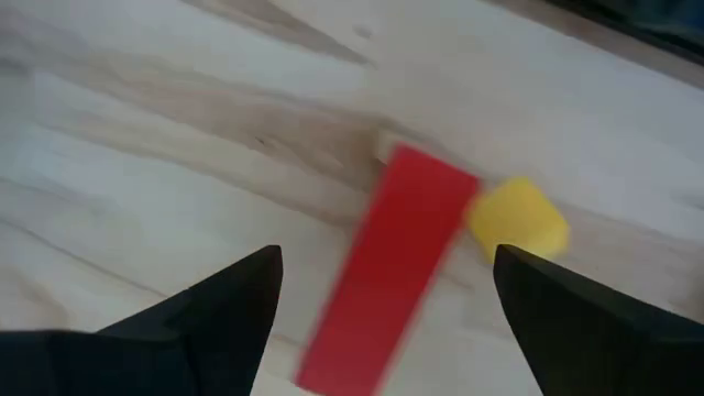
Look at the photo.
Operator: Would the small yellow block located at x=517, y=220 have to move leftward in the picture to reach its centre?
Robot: yes
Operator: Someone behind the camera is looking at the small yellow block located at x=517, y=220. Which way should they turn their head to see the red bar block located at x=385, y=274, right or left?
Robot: left
